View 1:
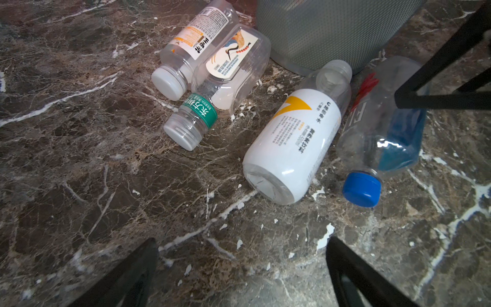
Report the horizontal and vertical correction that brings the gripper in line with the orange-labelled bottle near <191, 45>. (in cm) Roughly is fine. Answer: left 6, then up 10
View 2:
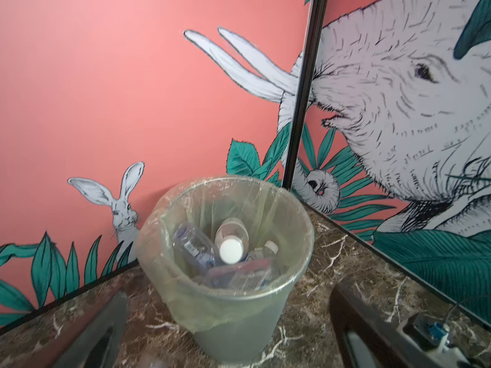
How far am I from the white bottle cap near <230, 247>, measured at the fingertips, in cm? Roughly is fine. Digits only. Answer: 28
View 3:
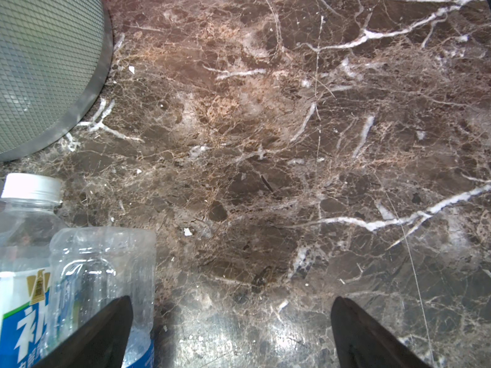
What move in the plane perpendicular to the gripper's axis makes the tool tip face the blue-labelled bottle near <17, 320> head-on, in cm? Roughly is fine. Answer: left 12, then down 3
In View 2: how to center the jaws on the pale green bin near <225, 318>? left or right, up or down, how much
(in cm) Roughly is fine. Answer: right 0, then down 20
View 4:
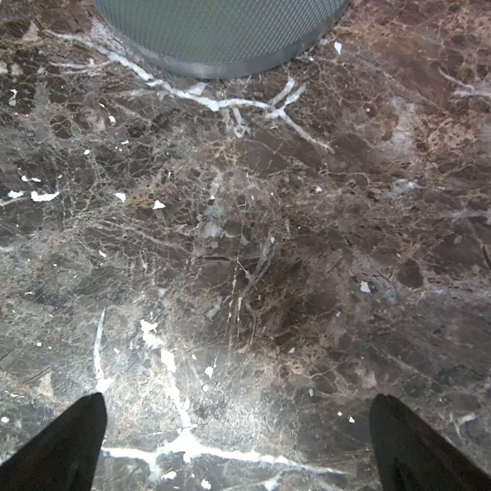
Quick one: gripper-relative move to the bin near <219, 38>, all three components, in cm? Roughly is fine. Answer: left 1, then up 12, then forward 15
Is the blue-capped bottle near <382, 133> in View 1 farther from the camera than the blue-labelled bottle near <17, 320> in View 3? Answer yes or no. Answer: Yes
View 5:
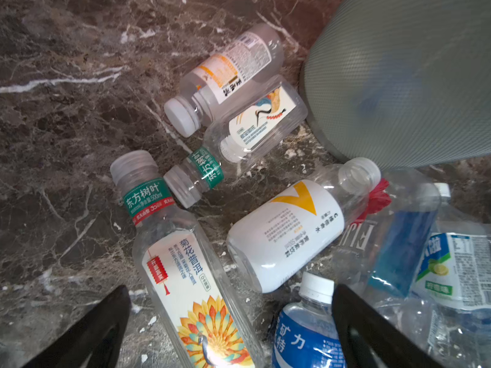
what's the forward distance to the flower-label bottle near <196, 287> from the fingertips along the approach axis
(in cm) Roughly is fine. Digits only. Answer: 5
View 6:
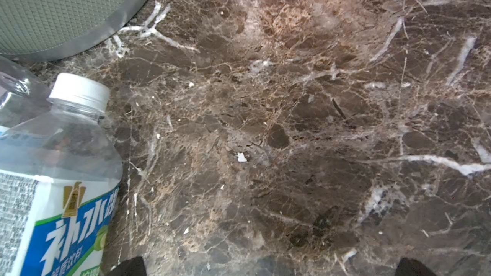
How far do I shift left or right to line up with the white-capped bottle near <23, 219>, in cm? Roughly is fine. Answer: left 12
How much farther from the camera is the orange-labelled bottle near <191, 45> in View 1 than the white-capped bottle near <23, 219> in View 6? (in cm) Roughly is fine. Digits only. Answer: 8
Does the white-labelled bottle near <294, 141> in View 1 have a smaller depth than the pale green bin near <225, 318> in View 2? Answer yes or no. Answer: Yes
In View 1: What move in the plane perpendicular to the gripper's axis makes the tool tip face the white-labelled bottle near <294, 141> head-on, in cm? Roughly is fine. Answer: right 5, then up 3
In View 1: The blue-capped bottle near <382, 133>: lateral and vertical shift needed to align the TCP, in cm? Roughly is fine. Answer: right 14, then up 2
